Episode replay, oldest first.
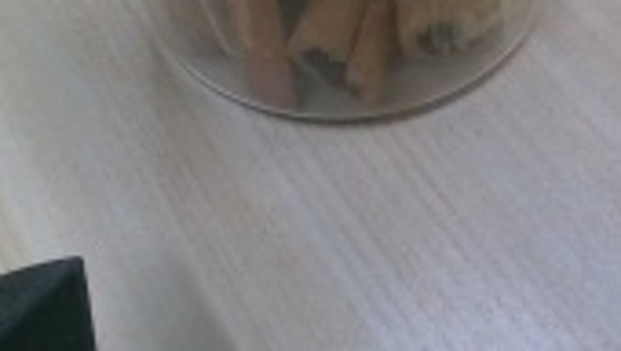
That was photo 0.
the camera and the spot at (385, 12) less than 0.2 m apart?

yep

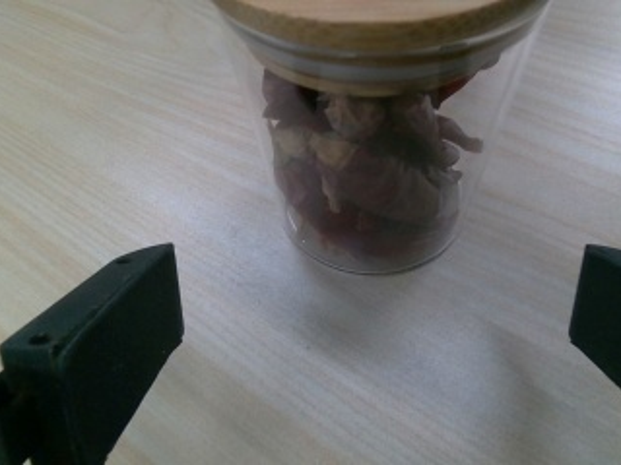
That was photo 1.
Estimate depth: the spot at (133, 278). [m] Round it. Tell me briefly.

I'd say 0.08 m.

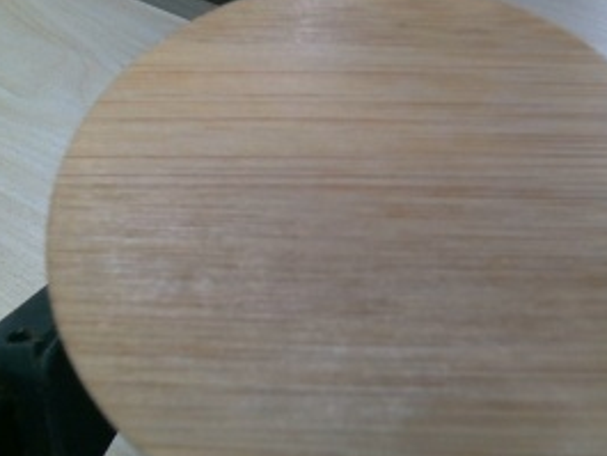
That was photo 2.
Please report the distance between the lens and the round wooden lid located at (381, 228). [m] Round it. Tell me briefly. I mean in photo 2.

The round wooden lid located at (381, 228) sits about 0.05 m away.

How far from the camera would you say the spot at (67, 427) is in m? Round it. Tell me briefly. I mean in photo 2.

0.07 m.

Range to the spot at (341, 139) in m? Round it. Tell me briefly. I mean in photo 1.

It's about 0.08 m away.

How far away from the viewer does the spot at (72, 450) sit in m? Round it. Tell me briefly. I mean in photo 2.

I'd estimate 0.07 m.

